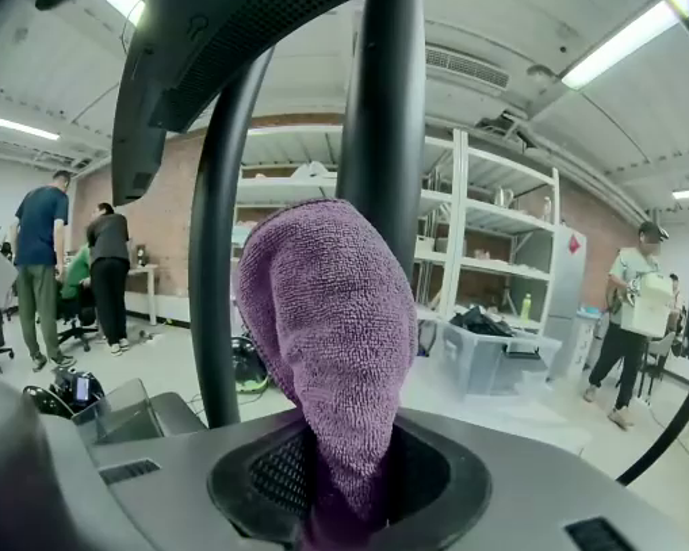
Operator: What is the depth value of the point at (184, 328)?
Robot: 2.183 m
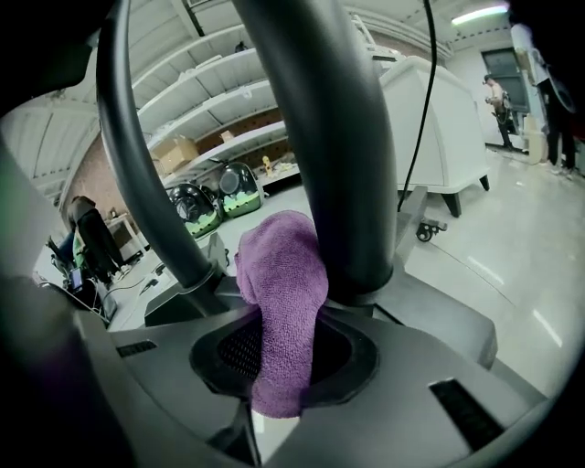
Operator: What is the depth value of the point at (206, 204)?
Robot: 0.921 m
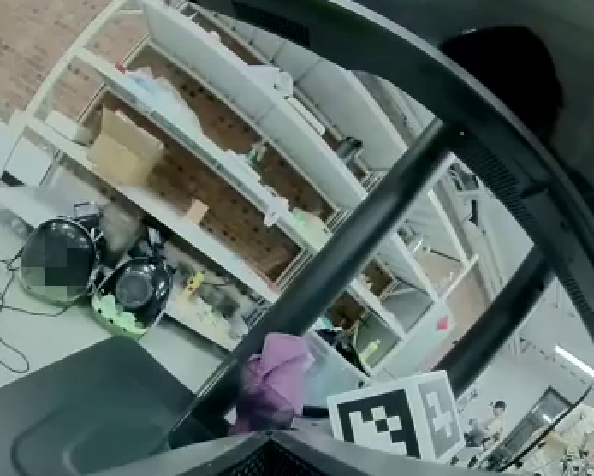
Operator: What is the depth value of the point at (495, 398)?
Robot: 3.478 m
